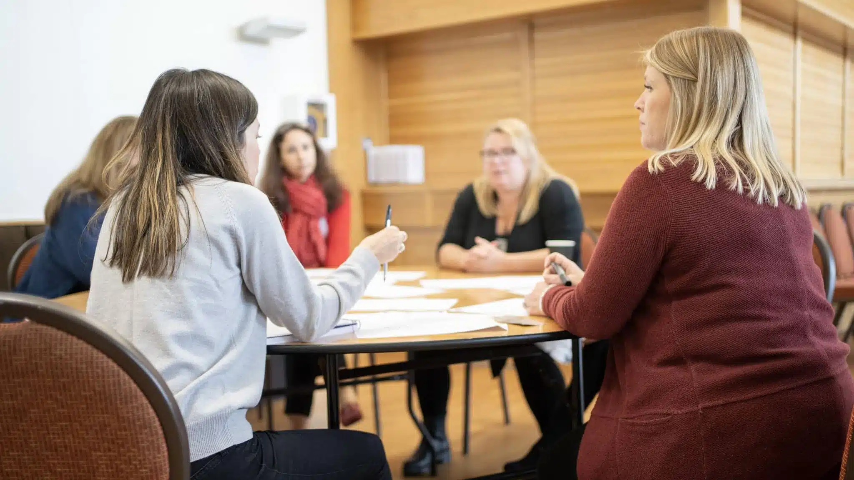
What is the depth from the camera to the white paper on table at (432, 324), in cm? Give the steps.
Opposite edges: (358, 324), (500, 324)
True size across the line of sight ≈ 29.0 cm
Size in the image = 500 − 358 = 142 px
Focal length ≈ 760 px
Depth = focal length × true size ÷ size in the image = 760 × 29.0 ÷ 142 = 155.2 cm
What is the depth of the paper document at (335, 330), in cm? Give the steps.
Opposite edges: (266, 329), (357, 328)
True size across the line of sight ≈ 18.2 cm
Size in the image = √((357 − 266)² + (329 − 328)²) = 91 px
Depth = focal length × true size ÷ size in the image = 760 × 18.2 ÷ 91 = 152.0 cm
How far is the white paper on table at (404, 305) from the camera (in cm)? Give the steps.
Opposite edges: (354, 304), (456, 303)
True size across the line of sight ≈ 24.4 cm
Size in the image = √((456 − 354)² + (304 − 303)²) = 102 px
Depth = focal length × true size ÷ size in the image = 760 × 24.4 ÷ 102 = 181.8 cm
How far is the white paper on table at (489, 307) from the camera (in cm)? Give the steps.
Opposite edges: (451, 310), (524, 307)
True size across the line of sight ≈ 16.6 cm
Size in the image = √((524 − 451)² + (310 − 307)²) = 73 px
Depth = focal length × true size ÷ size in the image = 760 × 16.6 ÷ 73 = 172.8 cm
